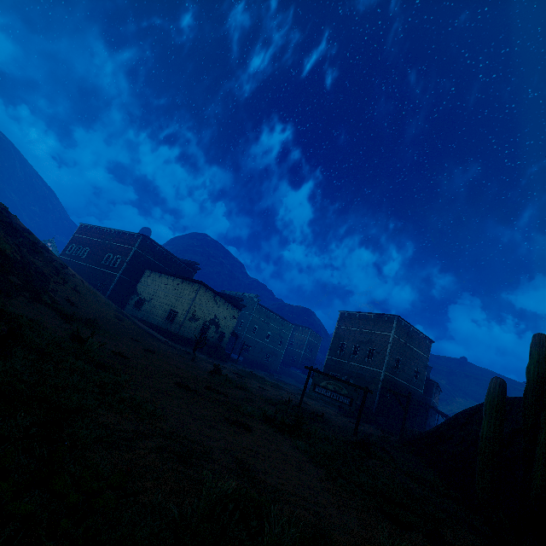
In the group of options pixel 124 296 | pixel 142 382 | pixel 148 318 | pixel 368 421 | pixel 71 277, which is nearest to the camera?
pixel 142 382

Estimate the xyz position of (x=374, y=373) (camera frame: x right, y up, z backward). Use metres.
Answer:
(10.55, -10.46, -28.48)

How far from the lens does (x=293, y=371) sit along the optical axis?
63.3 metres

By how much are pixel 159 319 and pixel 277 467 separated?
30474 millimetres

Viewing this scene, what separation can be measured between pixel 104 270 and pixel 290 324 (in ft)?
120

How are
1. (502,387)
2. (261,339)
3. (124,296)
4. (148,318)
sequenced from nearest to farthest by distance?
1. (502,387)
2. (148,318)
3. (124,296)
4. (261,339)

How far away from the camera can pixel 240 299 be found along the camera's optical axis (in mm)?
40906

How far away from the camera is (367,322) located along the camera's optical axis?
32.1m

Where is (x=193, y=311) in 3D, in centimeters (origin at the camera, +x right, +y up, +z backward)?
(-930, -453, -3183)

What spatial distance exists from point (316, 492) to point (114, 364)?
6.33 meters

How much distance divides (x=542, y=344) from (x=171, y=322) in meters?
31.0

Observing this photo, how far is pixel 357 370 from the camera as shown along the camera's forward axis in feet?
98.6

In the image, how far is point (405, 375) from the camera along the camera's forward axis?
97.9 ft

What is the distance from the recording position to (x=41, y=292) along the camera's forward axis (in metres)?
13.0

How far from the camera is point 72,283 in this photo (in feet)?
61.4

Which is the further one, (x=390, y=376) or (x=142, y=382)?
(x=390, y=376)

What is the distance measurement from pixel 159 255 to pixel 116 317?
22.5m

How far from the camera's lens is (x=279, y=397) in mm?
16672

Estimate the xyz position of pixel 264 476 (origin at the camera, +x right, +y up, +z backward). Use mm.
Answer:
(-126, -3162, -4242)

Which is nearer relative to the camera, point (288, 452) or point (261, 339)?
point (288, 452)

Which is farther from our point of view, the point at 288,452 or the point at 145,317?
the point at 145,317

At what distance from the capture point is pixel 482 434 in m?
5.56

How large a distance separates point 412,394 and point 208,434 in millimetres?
31637
